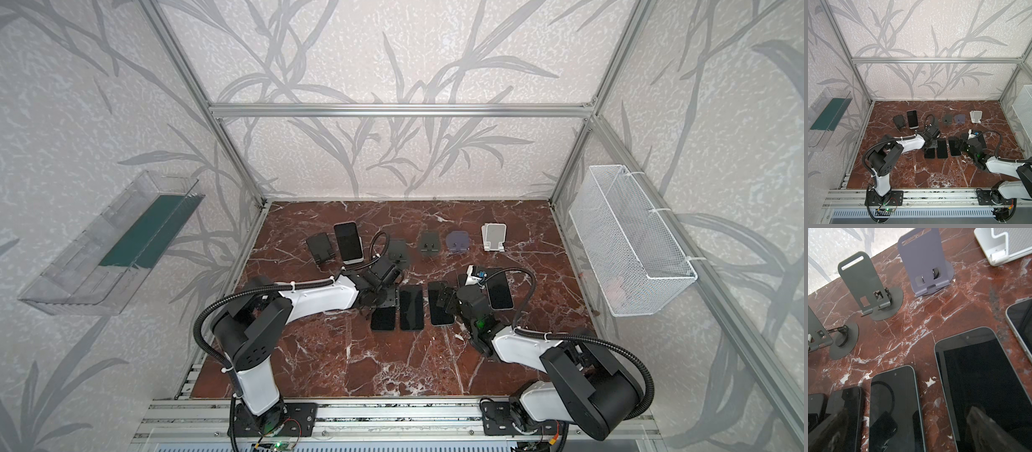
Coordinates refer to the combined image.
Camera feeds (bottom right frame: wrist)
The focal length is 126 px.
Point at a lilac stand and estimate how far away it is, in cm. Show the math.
Pixel: (923, 261)
Edge pixels: (904, 267), (943, 253)
Span in pixels = √((943 - 904)² + (267 - 253)²) = 41 px
Physical span ≈ 5.9 cm
Distance from the camera = focal length × physical span / span in pixels = 126 × 5.9 / 41 = 18.1 cm
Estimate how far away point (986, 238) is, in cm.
21.4
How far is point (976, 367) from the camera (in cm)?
13.8
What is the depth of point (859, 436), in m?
0.167
